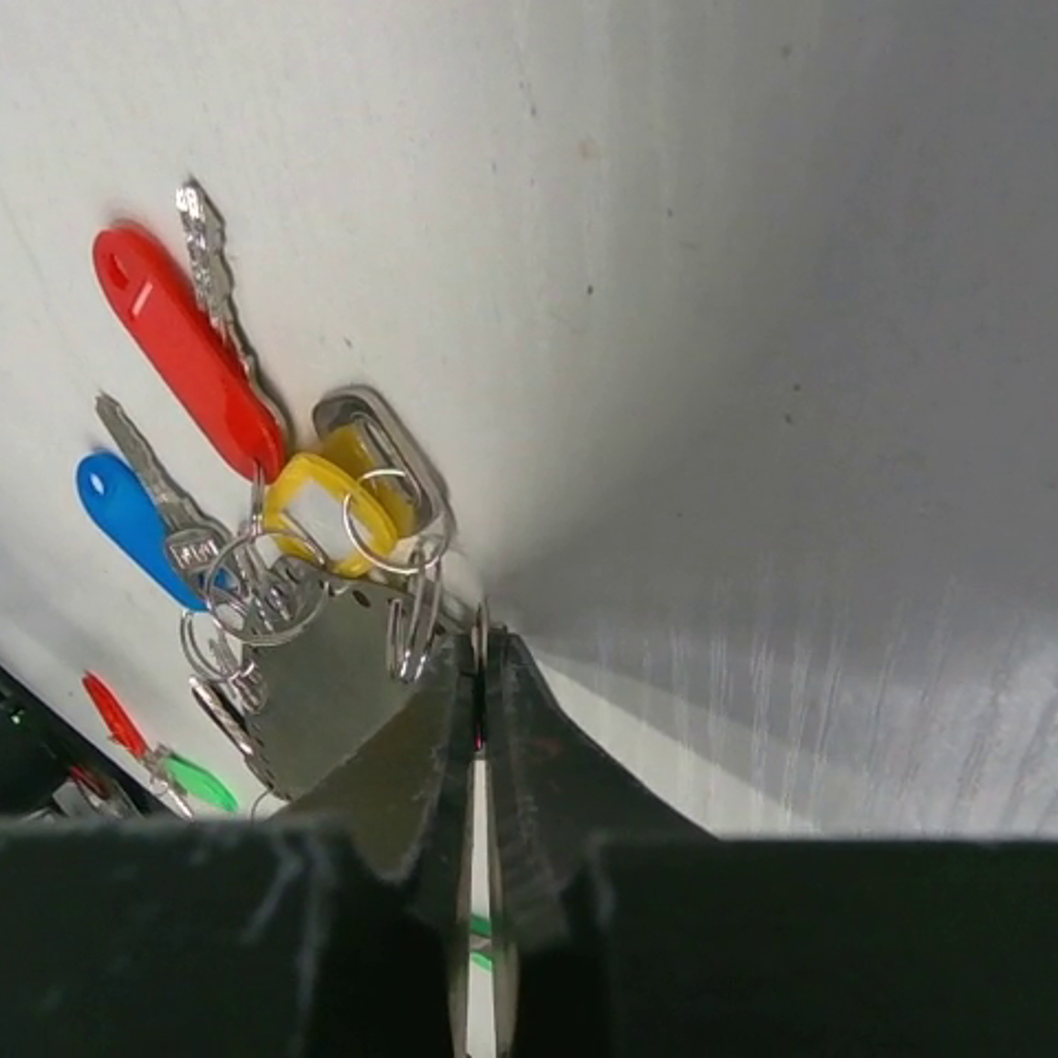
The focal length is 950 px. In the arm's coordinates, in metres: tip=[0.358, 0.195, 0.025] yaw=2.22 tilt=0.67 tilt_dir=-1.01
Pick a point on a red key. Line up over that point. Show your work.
Red key: pixel (142, 281)
Going straight down, the gripper lands at: (514, 618)
Offset right in the picture ≈ -0.072 m
Offset up in the picture ≈ 0.038 m
Picture right, in the arm's axes = (cos(yaw), sin(yaw)) = (cos(2.22), sin(2.22)) = (-0.605, 0.797)
Picture up, in the arm's axes = (-sin(yaw), cos(yaw)) = (-0.797, -0.605)
Move = offset right × picture right + offset up × picture up = -0.072 × (-0.605, 0.797) + 0.038 × (-0.797, -0.605) = (0.013, -0.080) m
Goal = tip + move = (0.358, 0.195) + (0.013, -0.080) = (0.371, 0.115) m
Length of the move = √(0.013² + (-0.080)²) = 0.081 m
Lined up already (within 0.02 m)? 0.081 ≥ 0.02, so no
